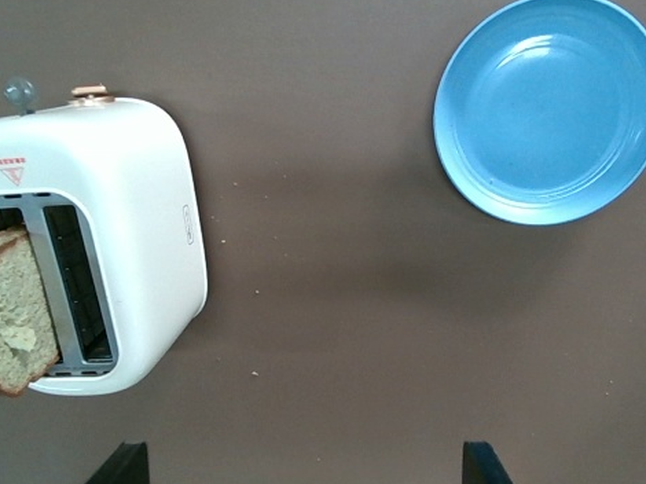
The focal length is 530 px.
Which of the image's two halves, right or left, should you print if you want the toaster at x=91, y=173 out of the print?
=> Right.
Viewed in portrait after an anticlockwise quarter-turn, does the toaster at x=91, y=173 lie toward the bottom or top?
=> Bottom.
